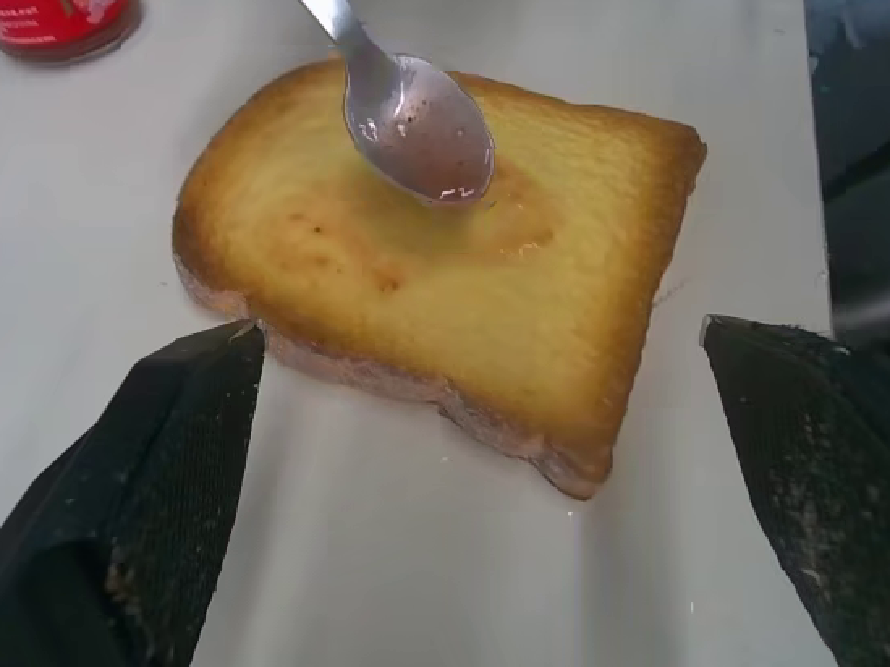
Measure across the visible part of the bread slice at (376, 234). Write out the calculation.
Physical size ~ 12.8 cm
Edges: (187, 178), (647, 316)
Apparent size = sqrt((647 - 187)**2 + (316 - 178)**2) = 480 px
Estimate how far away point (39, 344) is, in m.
0.174
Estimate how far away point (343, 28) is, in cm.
14.3
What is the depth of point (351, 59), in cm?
14.6
